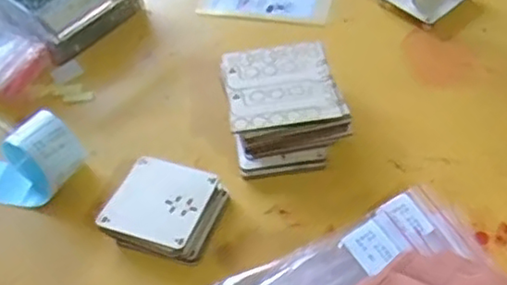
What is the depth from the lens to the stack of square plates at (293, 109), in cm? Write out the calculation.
Edges: (278, 45), (300, 171)
Physical size across the view ≈ 11.2 cm
Size in pixels = √((300 − 278)² + (171 − 45)²) = 128 px
Focal length ≈ 630 px
Distance from the camera = focal length × physical size ÷ size in pixels = 630 × 11.2 ÷ 128 = 55.1 cm
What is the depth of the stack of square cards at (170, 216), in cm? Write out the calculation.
Edges: (116, 189), (209, 236)
Physical size across the view ≈ 8.4 cm
Size in pixels = √((209 − 116)² + (236 − 189)²) = 104 px
Distance from the camera = focal length × physical size ÷ size in pixels = 630 × 8.4 ÷ 104 = 50.9 cm
